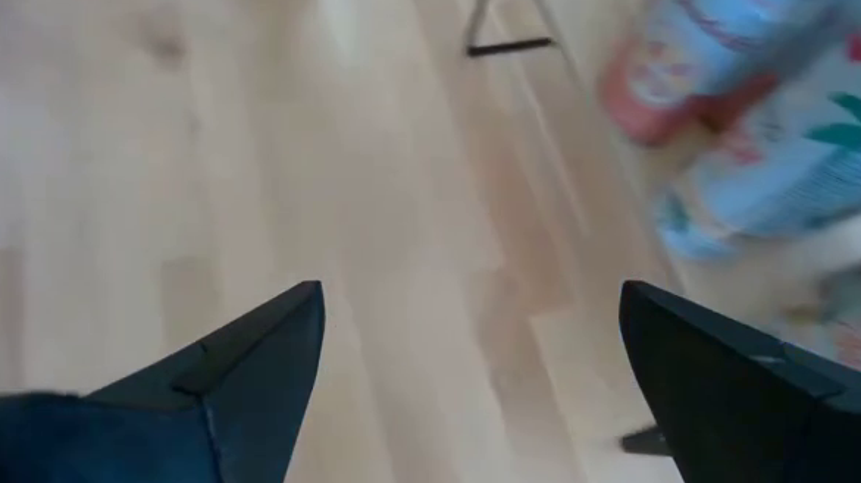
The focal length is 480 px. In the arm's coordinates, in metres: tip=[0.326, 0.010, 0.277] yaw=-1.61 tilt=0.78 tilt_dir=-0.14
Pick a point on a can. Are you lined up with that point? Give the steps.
Can: at (729, 11)
Spot straight below the gripper: (408, 405)
Error right in the picture ≈ 0.128 m
Error up in the picture ≈ 0.151 m
Picture right, in the arm's axes = (cos(yaw), sin(yaw)) = (cos(-1.61), sin(-1.61)) = (-0.039, -0.999)
Picture up, in the arm's axes = (-sin(yaw), cos(yaw)) = (0.999, -0.039)
Move = error right × picture right + error up × picture up = 0.128 × (-0.039, -0.999) + 0.151 × (0.999, -0.039) = (0.146, -0.134) m
Goal = tip + move = (0.326, 0.010) + (0.146, -0.134) = (0.472, -0.124) m
Length of the move = √(0.146² + (-0.134)²) = 0.198 m
Lined up (within 0.02 m)? 0.198 ≥ 0.02, so no
